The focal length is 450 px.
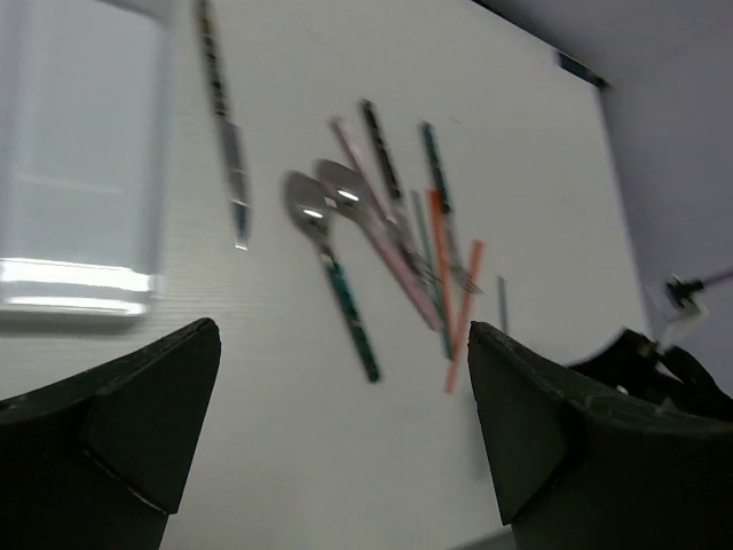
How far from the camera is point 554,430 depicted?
8.2 cm

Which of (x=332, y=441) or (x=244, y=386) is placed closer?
(x=244, y=386)

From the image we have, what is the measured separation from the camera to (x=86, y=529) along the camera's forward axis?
0.08m

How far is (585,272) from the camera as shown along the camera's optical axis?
2.167ft

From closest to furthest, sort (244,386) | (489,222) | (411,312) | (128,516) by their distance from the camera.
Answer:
(128,516) < (244,386) < (411,312) < (489,222)

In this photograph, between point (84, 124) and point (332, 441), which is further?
point (332, 441)

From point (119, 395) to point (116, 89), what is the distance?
34.3cm

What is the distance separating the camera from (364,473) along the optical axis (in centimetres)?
39.8

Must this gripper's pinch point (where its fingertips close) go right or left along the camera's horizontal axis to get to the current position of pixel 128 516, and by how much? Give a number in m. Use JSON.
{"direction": "left", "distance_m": 0.042}

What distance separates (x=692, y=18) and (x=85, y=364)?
37.43 inches

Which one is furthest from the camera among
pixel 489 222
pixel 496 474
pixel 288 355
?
pixel 489 222

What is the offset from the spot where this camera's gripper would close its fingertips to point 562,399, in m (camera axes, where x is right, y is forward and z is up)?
(0.042, -0.069, -0.005)

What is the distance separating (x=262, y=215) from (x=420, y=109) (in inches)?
10.25

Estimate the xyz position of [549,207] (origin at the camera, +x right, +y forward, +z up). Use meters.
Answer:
(0.275, 0.644, 0.103)

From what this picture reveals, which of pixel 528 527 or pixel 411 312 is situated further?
pixel 411 312

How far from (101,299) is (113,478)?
0.866ft

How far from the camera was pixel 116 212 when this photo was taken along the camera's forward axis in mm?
331

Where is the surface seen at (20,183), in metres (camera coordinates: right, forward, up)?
(-0.229, 0.302, 0.065)

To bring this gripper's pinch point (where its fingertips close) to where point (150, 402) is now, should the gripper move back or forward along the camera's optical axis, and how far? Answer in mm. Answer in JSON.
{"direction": "back", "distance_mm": 48}

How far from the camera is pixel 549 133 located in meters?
0.69

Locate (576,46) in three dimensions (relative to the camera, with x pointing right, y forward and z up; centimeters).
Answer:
(37.9, 76.9, 40.3)

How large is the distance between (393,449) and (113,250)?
29.2 centimetres

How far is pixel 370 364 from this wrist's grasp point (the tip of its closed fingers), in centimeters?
27.6

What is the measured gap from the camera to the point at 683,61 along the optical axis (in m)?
0.76

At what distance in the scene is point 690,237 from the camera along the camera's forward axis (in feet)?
2.42

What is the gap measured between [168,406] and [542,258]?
0.58 m

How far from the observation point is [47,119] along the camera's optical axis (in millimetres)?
319
